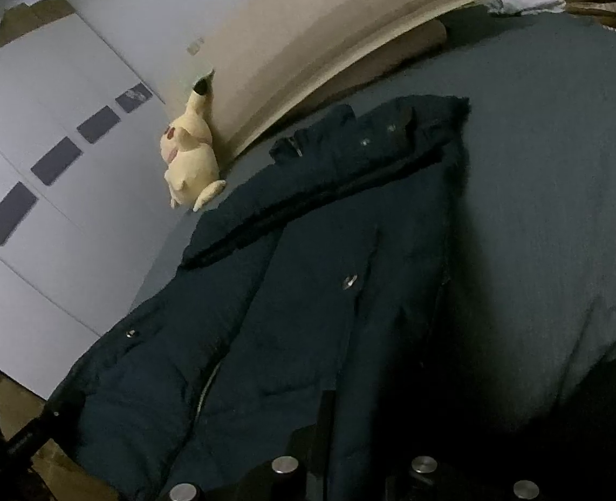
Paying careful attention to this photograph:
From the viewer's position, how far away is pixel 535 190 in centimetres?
23.3

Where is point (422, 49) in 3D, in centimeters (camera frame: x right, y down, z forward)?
(28.7, -57.1, 76.0)

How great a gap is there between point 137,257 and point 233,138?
1.033 meters

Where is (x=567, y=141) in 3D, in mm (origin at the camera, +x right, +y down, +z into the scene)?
(250, -125, 246)

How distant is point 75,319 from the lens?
1.292m

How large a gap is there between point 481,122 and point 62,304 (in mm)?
1684

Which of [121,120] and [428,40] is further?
[121,120]

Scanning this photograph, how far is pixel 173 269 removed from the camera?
0.680 m

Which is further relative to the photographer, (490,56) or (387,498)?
(490,56)

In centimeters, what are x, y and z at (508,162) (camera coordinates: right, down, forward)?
(19.2, -9.6, 27.7)

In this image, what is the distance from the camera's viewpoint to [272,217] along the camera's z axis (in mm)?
360

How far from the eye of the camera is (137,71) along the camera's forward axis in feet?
6.441

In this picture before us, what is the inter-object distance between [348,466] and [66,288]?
1694 mm

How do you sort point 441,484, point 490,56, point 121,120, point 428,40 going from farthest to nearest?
point 121,120
point 428,40
point 490,56
point 441,484

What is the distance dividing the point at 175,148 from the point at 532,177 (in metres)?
0.893

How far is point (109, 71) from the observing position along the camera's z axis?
1761 mm

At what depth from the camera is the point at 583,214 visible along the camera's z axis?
18.7 cm

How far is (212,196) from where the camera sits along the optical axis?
866 mm

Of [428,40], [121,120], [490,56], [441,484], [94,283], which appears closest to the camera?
[441,484]

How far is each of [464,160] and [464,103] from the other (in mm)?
152

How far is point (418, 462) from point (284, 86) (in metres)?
0.944

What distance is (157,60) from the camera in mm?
1909

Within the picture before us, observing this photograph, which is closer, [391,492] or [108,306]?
[391,492]
